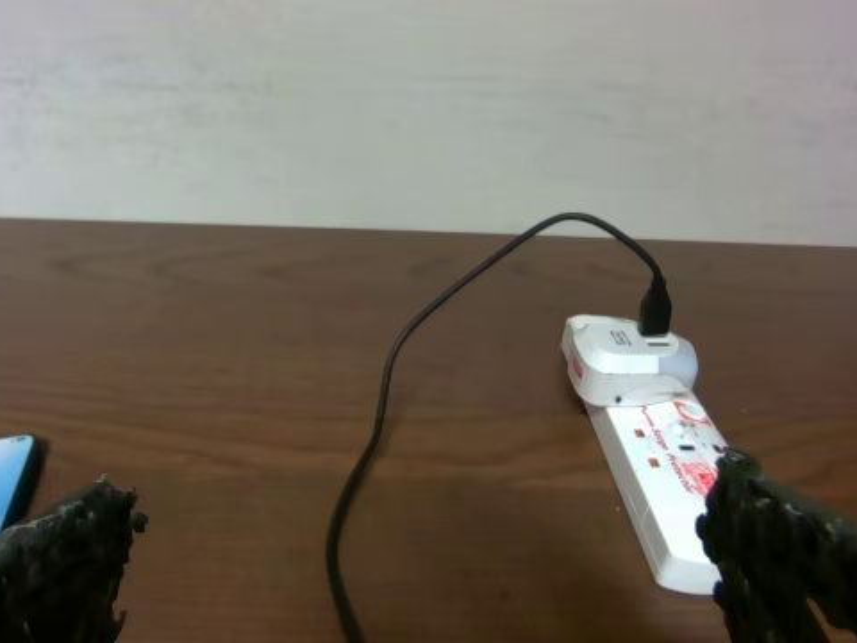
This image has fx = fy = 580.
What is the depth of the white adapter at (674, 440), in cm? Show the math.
Actual size: about 6.0 cm
Edges: (610, 468), (712, 425)
Size in the image = sqrt((712 - 610)^2 + (468 - 425)^2) = 111 px
Distance = focal length * actual size / size in the image = 580 * 6.0 / 111 = 31.4 cm
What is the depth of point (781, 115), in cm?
53.5
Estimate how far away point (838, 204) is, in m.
0.577
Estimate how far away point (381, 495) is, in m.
0.300
